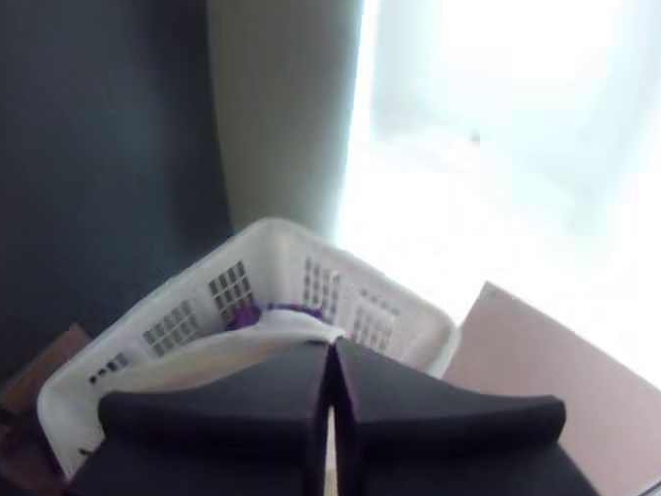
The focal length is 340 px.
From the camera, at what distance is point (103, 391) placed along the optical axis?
0.441m

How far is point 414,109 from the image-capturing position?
616 mm

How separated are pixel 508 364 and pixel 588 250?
279 mm

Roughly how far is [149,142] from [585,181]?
1.147 m

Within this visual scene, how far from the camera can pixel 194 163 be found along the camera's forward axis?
44.38 inches

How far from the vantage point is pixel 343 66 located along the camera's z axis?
2.182 feet

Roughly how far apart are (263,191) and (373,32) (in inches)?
25.92

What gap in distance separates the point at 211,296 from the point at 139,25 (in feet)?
2.574

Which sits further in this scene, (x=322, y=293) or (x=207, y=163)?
(x=207, y=163)

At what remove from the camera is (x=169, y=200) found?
112.6 cm

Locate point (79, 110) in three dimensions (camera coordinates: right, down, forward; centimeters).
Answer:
(-69.4, -38.8, 69.9)

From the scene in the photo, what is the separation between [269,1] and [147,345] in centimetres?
81.9

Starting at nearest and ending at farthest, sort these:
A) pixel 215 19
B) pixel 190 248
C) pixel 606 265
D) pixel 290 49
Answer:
pixel 606 265, pixel 290 49, pixel 215 19, pixel 190 248

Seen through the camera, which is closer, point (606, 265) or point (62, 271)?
point (606, 265)

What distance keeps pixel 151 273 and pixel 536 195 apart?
4.245 ft

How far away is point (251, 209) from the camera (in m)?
1.212

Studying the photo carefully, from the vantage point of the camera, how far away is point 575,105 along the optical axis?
410 mm

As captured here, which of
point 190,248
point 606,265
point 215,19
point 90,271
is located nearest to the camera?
point 606,265

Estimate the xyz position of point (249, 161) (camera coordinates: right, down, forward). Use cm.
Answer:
(-26.5, -28.5, 107.5)

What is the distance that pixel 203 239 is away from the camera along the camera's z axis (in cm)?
134.2

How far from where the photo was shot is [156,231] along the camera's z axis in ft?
3.764

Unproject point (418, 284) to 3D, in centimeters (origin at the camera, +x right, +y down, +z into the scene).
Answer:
(22.3, 9.1, 84.4)

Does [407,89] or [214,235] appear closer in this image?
[407,89]
